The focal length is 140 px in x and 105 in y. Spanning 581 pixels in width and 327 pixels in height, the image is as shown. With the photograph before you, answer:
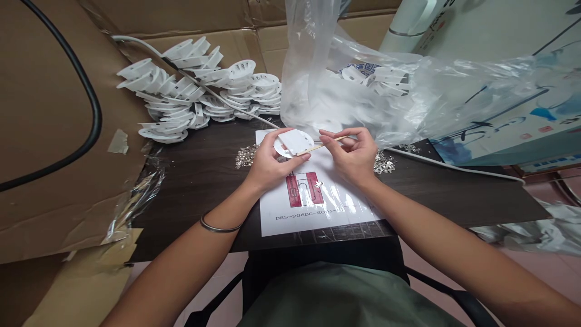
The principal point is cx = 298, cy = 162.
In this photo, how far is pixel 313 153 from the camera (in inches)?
12.02

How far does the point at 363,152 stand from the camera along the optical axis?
210 millimetres

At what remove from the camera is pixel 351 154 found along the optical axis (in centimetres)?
21.3

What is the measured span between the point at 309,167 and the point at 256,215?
0.499 feet

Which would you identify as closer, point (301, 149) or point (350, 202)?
point (301, 149)

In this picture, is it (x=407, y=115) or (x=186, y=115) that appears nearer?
(x=407, y=115)

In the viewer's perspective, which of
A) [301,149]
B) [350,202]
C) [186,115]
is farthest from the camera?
[186,115]

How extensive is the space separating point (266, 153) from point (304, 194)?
124mm

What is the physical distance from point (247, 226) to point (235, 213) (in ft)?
0.184

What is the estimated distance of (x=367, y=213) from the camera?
0.802 feet

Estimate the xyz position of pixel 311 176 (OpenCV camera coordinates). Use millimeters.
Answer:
(26, 36, 283)

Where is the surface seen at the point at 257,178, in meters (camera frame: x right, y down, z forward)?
(-0.061, 0.032, 0.215)

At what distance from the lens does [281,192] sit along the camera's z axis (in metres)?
0.268

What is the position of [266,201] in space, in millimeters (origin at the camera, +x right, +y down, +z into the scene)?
(-59, 93, 261)

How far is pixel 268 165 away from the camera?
0.697 ft

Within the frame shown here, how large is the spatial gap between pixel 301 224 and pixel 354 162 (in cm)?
15.8

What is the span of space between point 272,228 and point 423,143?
39.2 cm

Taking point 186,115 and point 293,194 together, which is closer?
point 293,194

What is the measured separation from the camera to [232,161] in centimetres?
30.7

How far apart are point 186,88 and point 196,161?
0.198 meters

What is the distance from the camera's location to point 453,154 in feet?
0.912

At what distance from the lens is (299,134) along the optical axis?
0.785 ft

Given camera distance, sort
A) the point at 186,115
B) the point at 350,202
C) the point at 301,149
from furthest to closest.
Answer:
the point at 186,115 > the point at 350,202 > the point at 301,149
